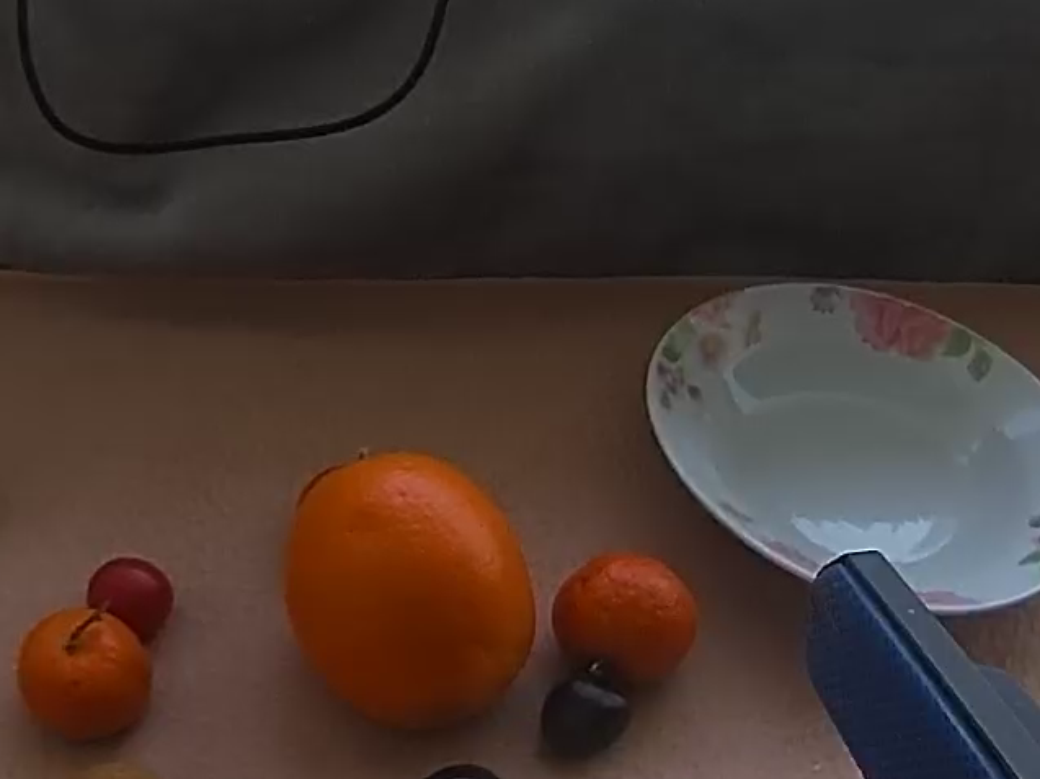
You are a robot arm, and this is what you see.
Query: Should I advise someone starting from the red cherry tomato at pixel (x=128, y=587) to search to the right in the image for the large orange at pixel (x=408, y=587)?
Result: yes
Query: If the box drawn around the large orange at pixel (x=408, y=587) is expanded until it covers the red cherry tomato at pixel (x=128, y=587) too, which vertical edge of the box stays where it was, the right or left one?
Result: right
